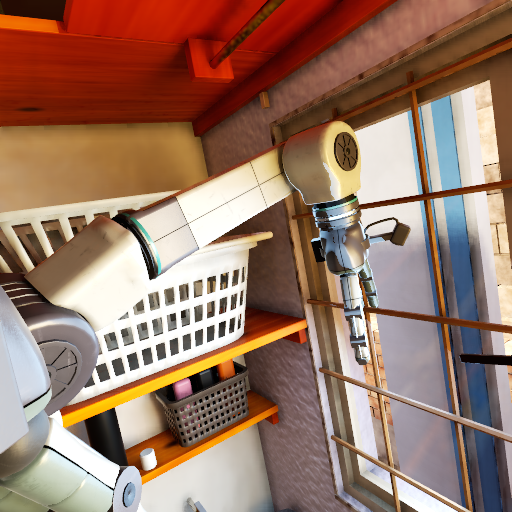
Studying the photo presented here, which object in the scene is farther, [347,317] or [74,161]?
[74,161]

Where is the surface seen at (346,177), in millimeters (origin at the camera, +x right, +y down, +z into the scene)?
(108, -94, 444)

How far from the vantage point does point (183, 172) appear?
114.0 centimetres

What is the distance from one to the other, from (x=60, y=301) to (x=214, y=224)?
0.568ft

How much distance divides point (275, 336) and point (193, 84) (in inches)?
24.07

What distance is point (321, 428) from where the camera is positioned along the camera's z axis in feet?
3.156

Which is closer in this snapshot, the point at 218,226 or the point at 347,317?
the point at 218,226

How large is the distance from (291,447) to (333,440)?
208 mm

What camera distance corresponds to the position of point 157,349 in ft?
2.913

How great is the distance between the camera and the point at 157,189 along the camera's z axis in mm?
1096

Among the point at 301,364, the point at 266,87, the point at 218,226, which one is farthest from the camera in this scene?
the point at 301,364

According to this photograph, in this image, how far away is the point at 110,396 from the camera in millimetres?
672

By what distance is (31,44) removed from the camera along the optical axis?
573 mm

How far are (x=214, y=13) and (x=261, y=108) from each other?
1.020 feet

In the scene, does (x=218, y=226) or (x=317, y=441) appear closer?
(x=218, y=226)

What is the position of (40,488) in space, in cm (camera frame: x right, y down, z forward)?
(-5.8, 6.2, 10.0)

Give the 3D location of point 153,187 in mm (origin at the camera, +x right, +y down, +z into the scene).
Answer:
(-300, -201, 1090)

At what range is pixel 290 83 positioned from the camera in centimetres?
78.6

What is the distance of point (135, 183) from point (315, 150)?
2.496 feet

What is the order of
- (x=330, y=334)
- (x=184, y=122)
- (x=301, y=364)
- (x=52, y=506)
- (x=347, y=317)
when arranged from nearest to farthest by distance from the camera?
(x=52, y=506) → (x=347, y=317) → (x=330, y=334) → (x=301, y=364) → (x=184, y=122)

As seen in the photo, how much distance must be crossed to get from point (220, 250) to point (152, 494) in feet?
2.634

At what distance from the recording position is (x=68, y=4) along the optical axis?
51.6 cm

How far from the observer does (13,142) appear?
90.6 centimetres
